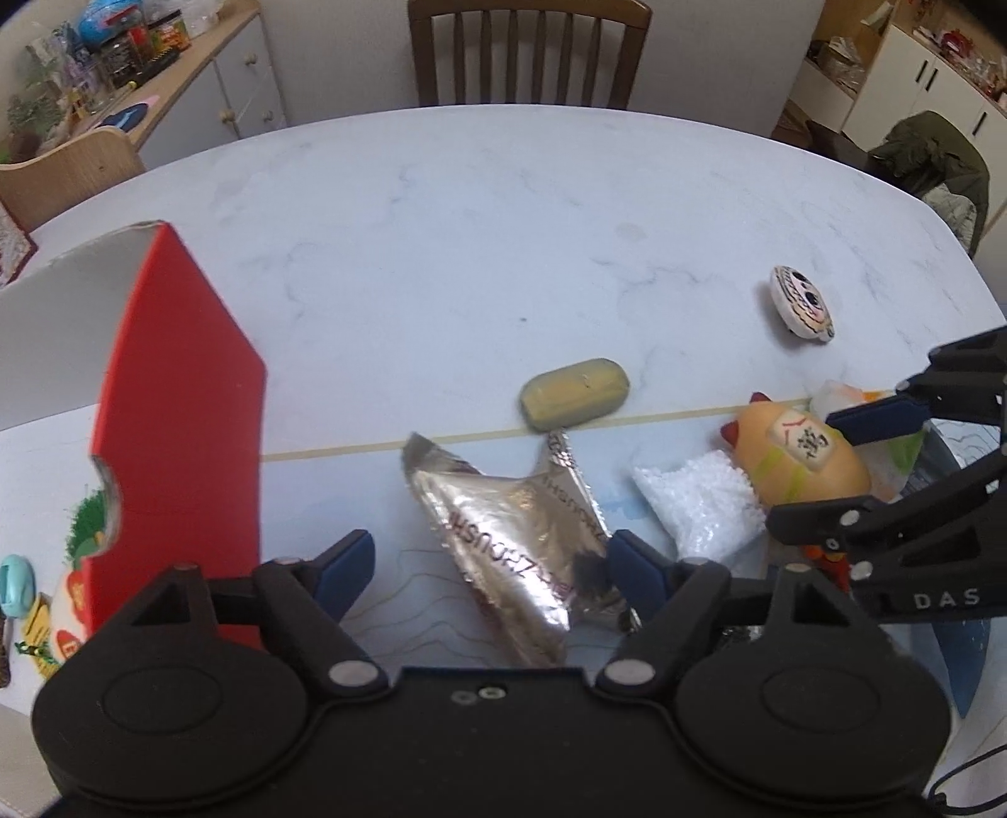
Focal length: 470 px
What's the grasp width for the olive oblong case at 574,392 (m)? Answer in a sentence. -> The physical width of the olive oblong case at 574,392 comes out to 0.028 m.
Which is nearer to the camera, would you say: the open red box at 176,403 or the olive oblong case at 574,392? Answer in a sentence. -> Of the open red box at 176,403 and the olive oblong case at 574,392, the shallower in depth is the open red box.
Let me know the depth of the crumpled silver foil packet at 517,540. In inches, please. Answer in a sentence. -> Looking through the camera, the crumpled silver foil packet at 517,540 is about 5.6 in away.
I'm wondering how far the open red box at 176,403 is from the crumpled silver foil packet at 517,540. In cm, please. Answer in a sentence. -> Going straight from the crumpled silver foil packet at 517,540 to the open red box at 176,403 covers 12.7 cm.
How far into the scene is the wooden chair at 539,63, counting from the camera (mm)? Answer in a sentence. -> From the viewpoint of this photo, the wooden chair at 539,63 is 736 mm away.
